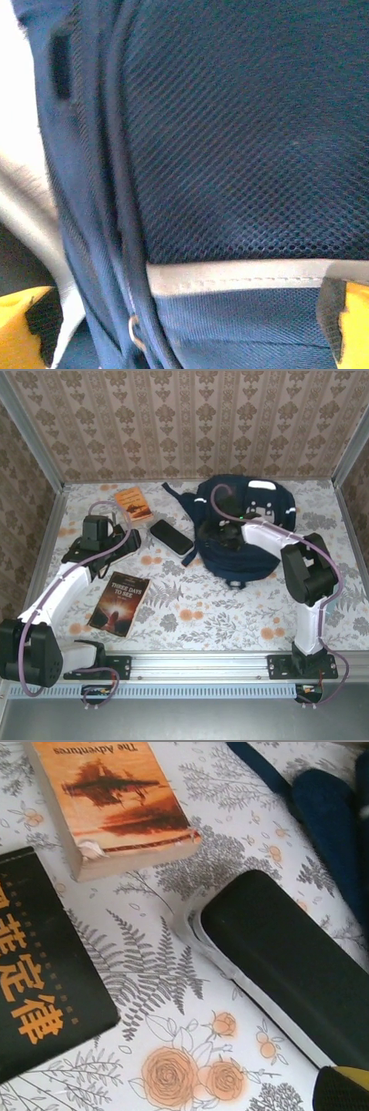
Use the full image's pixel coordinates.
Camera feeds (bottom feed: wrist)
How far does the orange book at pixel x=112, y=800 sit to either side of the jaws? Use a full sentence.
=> The left/right gap between the gripper fingers and the orange book at pixel x=112, y=800 measures 0.022 metres left.
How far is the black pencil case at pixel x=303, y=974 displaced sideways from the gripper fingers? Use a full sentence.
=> To line the gripper up with the black pencil case at pixel x=303, y=974, it needs to move 0.112 metres right.
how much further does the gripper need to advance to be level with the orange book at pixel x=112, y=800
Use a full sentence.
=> The forward distance from the fingertips along the approach axis to the orange book at pixel x=112, y=800 is 0.236 metres.
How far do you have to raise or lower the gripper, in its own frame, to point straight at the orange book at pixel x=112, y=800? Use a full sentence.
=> On the wrist cam picture, the orange book at pixel x=112, y=800 is away from where the fingers aim, vertically, by 0.060 metres up.
